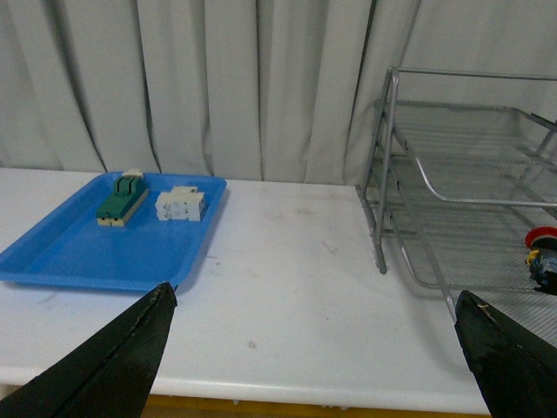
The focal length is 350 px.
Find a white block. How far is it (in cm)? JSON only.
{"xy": [180, 205], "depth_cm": 59.2}
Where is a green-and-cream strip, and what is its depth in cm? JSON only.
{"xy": [121, 200], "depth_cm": 60.7}
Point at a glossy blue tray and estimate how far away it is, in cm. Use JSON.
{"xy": [62, 258], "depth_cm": 52.1}
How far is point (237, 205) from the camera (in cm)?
67.5
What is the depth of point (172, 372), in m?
0.36
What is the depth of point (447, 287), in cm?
31.7
